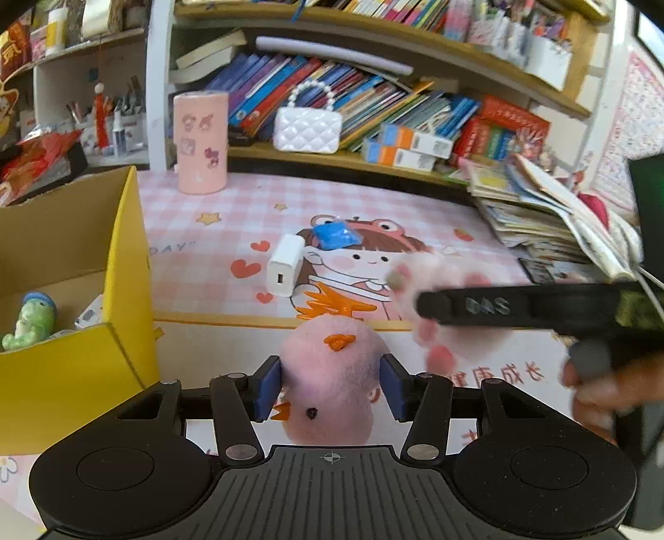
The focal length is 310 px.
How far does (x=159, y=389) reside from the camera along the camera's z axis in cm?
8.4

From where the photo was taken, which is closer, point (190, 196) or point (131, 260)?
point (131, 260)

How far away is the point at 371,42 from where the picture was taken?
488 millimetres

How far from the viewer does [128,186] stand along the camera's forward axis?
208mm

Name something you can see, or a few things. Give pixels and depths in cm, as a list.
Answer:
- white upright shelf post (157, 83): 40.2 cm
- cartoon girl (354, 261): 37.8 cm

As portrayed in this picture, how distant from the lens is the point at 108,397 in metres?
0.134

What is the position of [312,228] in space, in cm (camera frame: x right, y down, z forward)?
(-2.9, -7.9, 42.3)

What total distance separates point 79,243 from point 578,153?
3.126ft

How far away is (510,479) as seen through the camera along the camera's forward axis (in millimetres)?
46

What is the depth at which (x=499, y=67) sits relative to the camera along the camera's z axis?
1.419 feet

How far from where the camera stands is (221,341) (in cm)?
25.6

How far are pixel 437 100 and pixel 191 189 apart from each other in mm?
517

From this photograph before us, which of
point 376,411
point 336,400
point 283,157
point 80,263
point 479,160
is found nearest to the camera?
point 336,400

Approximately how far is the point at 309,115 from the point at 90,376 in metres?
0.533

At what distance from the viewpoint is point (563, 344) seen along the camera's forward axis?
12.81 inches

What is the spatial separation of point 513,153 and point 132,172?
68.2 cm

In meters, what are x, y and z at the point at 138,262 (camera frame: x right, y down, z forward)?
(-0.165, -0.020, 0.225)

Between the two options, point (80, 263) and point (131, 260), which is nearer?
point (131, 260)
